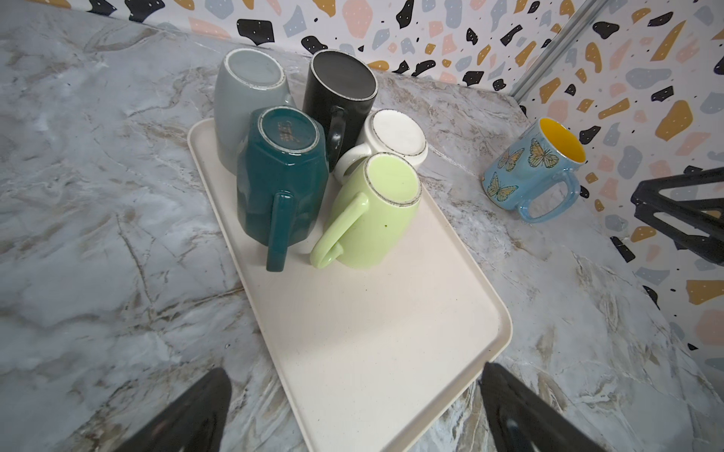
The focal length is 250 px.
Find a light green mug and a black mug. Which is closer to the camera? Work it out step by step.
Light green mug: at (375, 204), depth ≈ 21.2 cm
Black mug: at (340, 93), depth ≈ 25.9 cm
Depths: 21.2 < 25.9
Answer: light green mug
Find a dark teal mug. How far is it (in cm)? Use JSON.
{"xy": [283, 167], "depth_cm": 18.7}
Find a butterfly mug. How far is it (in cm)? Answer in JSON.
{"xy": [539, 162], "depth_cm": 35.2}
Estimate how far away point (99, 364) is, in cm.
18.6
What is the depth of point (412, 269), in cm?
31.2
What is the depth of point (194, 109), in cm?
31.2
